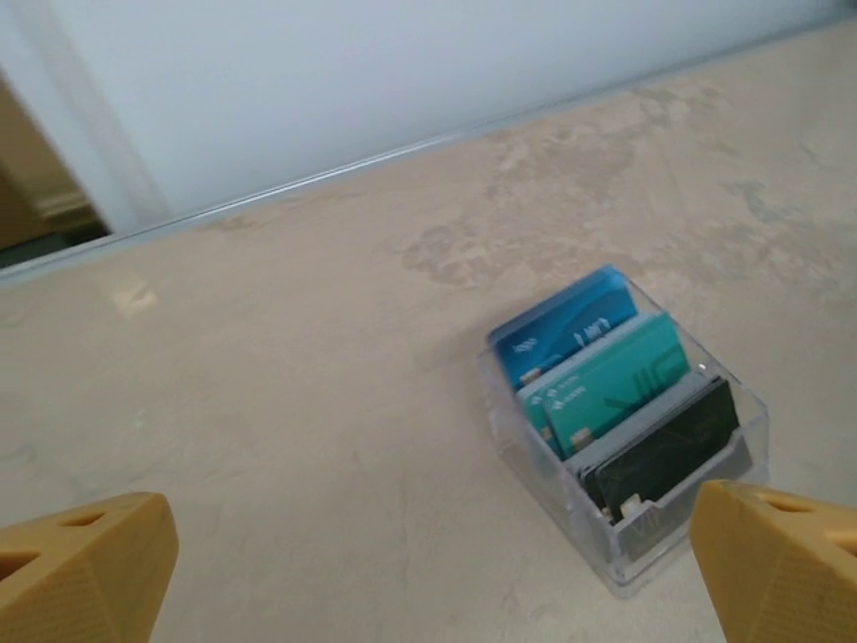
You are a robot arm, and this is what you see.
Considering only the vertical axis of the image, is the blue card at pixel x=569, y=322 down or up from the dark card at pixel x=664, y=449? Answer: Up.
Say left or right: where is the gripper relative to the dark card at pixel x=664, y=449 in the picture? Answer: Left.
gripper close to the blue card at pixel x=569, y=322: should it move right or left to back off? Answer: Left.
Tell me: right or left, which direction moves the gripper away from the teal card at pixel x=623, y=375? Answer: Left.
